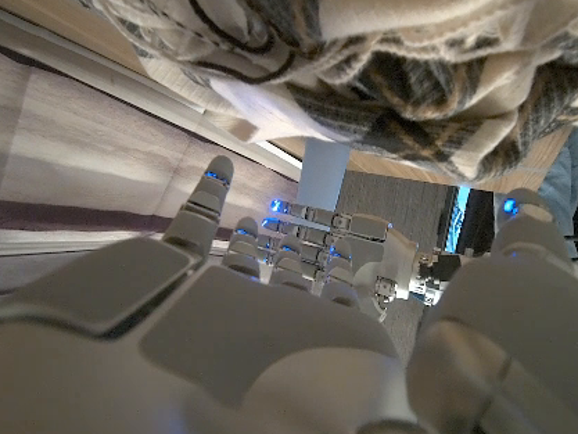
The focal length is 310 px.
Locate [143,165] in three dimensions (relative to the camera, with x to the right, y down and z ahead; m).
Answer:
(-0.246, -0.084, 0.586)

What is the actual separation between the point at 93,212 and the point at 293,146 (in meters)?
0.401

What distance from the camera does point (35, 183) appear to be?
479 mm

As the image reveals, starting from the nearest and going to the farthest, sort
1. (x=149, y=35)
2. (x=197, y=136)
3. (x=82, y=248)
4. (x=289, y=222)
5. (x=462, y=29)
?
(x=462, y=29)
(x=149, y=35)
(x=289, y=222)
(x=82, y=248)
(x=197, y=136)

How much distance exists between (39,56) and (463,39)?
0.530 meters

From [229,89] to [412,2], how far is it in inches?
5.19

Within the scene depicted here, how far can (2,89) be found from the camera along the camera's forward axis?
0.435 m

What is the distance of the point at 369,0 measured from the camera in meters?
0.098

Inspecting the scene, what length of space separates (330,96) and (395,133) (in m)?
0.039

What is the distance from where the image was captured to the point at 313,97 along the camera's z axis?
6.13 inches

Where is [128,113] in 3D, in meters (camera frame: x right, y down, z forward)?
(-0.246, -0.152, 0.533)

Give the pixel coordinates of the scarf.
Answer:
[388,38]

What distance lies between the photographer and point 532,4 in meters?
0.081

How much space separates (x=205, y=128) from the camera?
63.6 cm

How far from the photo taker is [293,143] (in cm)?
71.9

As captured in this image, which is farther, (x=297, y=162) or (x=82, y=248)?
(x=297, y=162)

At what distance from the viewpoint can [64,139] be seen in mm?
492

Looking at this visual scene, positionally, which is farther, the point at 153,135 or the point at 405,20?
the point at 153,135
